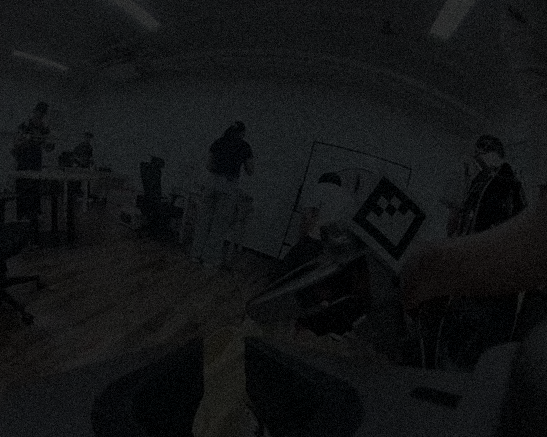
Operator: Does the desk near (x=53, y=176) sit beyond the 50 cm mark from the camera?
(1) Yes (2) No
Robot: (1)
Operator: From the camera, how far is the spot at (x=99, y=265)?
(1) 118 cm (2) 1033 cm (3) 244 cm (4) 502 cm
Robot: (1)
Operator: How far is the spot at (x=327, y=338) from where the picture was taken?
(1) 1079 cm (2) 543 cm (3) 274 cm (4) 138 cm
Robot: (4)
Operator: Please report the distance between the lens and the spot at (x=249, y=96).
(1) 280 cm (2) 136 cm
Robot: (1)
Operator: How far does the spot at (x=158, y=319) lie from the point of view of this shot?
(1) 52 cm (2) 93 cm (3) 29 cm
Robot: (2)
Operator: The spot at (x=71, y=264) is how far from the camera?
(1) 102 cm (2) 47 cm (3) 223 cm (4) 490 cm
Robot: (1)
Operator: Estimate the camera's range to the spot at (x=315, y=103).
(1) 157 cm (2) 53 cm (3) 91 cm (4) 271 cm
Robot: (4)
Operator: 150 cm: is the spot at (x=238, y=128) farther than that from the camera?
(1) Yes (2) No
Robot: (1)
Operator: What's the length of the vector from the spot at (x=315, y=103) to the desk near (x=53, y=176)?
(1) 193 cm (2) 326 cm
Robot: (2)
